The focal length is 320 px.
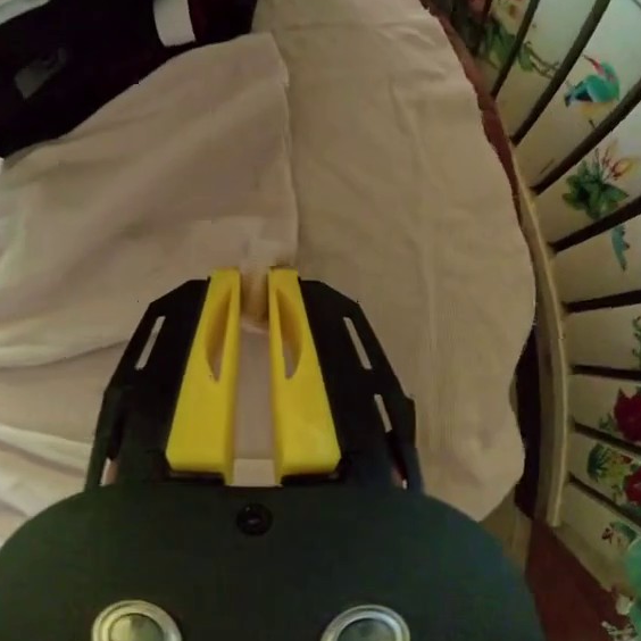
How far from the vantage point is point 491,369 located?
0.670 ft

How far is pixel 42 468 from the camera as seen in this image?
0.217m

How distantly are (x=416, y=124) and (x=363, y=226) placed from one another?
0.093 meters

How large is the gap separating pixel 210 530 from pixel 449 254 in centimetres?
20.8

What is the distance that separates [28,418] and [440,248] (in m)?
0.393

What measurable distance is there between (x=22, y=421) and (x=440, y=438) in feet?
1.224

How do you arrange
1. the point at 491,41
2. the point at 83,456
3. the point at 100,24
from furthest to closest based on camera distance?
the point at 491,41
the point at 83,456
the point at 100,24

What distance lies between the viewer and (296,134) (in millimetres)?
217

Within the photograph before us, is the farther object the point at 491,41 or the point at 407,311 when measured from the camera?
the point at 491,41

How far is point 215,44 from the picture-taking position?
188 mm

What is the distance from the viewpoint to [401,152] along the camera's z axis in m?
0.210

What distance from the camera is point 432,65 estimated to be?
0.206m

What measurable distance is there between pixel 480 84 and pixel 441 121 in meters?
0.063

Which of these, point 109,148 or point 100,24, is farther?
point 109,148

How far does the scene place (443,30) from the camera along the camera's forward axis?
20.5cm

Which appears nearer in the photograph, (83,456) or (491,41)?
(83,456)

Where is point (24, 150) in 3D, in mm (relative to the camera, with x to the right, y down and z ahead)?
(-363, -205, 238)

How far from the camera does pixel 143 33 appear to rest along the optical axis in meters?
0.151

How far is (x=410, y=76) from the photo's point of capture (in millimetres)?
209

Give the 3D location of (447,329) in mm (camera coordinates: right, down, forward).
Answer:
(84, 7, 205)

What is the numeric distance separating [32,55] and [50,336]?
10.53 inches

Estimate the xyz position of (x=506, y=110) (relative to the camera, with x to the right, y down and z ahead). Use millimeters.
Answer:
(510, -500, 641)

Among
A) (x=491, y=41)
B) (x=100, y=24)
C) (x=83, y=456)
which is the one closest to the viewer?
(x=100, y=24)
